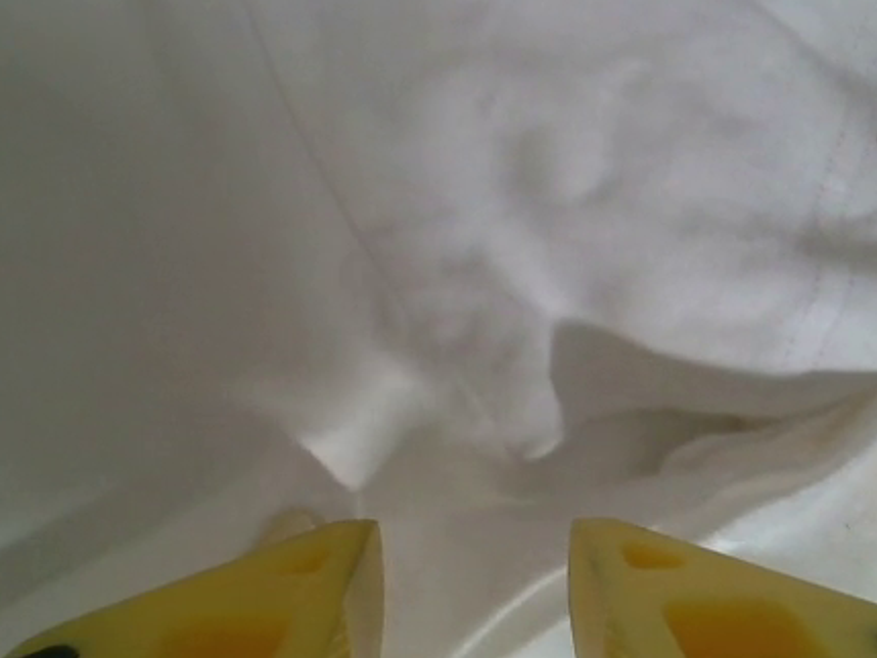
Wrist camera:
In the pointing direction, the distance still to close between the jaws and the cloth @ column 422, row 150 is 60 millimeters.
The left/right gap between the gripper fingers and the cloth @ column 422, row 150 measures 9 millimeters to the left.
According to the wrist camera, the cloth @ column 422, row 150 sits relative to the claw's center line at 30 millimeters up.
